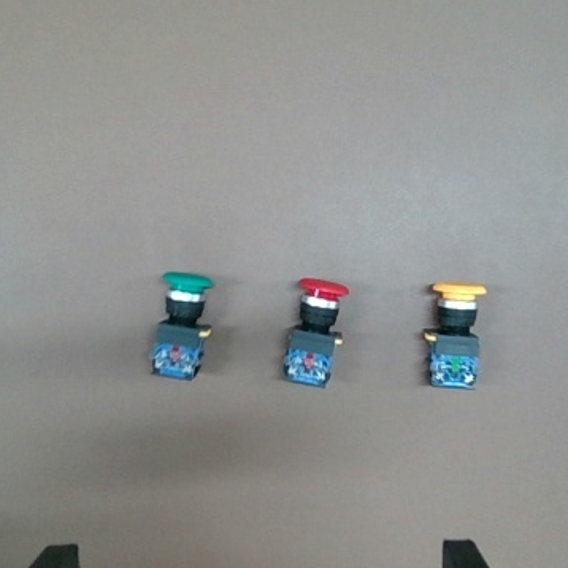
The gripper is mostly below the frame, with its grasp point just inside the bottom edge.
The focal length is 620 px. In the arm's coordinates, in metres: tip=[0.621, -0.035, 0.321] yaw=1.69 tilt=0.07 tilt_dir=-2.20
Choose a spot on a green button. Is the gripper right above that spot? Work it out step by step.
Green button: at (183, 327)
Going straight down, the gripper lands at: (305, 382)
Offset right in the picture ≈ -0.090 m
Offset up in the picture ≈ 0.042 m
Picture right, in the arm's axes = (cos(yaw), sin(yaw)) = (cos(1.69), sin(1.69)) = (-0.119, 0.993)
Picture up, in the arm's axes = (-sin(yaw), cos(yaw)) = (-0.993, -0.119)
Move = offset right × picture right + offset up × picture up = -0.090 × (-0.119, 0.993) + 0.042 × (-0.993, -0.119) = (-0.031, -0.094) m
New position = tip + move = (0.621, -0.035) + (-0.031, -0.094) = (0.590, -0.129) m
Distance to move = √((-0.031)² + (-0.094)²) = 0.099 m
Lined up (within 0.02 m)? 0.099 ≥ 0.02, so no
